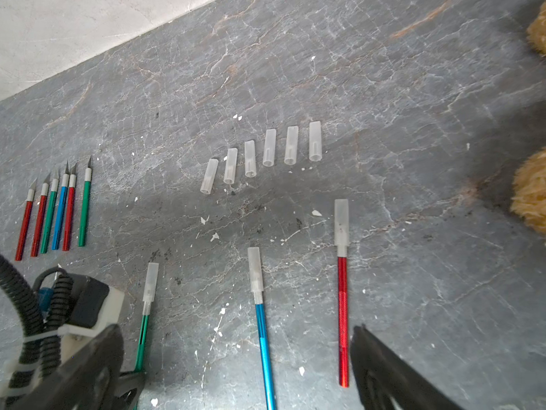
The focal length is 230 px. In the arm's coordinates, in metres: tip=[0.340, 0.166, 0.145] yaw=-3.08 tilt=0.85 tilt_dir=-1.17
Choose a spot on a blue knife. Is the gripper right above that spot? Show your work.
Blue knife: at (264, 347)
Where the gripper would land: (290, 310)
Gap right in the image ≈ -0.024 m
Gap up in the image ≈ -0.029 m
Image right, in the arm's axes = (cos(yaw), sin(yaw)) = (cos(-3.08), sin(-3.08)) = (-0.998, -0.062)
Image up, in the arm's axes = (-sin(yaw), cos(yaw)) = (0.062, -0.998)
Move = gap right * image right + gap up * image up = -0.024 * (-0.998, -0.062) + (-0.029) * (0.062, -0.998) = (0.022, 0.030) m
Goal = tip + move = (0.340, 0.166) + (0.022, 0.030) = (0.362, 0.196) m
Length of the move = sqrt(0.022^2 + 0.030^2) = 0.037 m
Lined up (within 0.02 m)? 0.037 >= 0.02, so no
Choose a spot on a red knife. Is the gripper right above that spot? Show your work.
Red knife: at (342, 312)
Where the gripper would land: (290, 310)
Gap right in the image ≈ 0.045 m
Gap up in the image ≈ 0.000 m
Image right, in the arm's axes = (cos(yaw), sin(yaw)) = (cos(-3.08), sin(-3.08)) = (-0.998, -0.062)
Image up, in the arm's axes = (-sin(yaw), cos(yaw)) = (0.062, -0.998)
Move = gap right * image right + gap up * image up = 0.045 * (-0.998, -0.062) + 0.000 * (0.062, -0.998) = (-0.045, -0.003) m
Goal = tip + move = (0.340, 0.166) + (-0.045, -0.003) = (0.295, 0.163) m
Length of the move = sqrt((-0.045)^2 + (-0.003)^2) = 0.045 m
Lined up (within 0.02 m)? 0.045 >= 0.02, so no
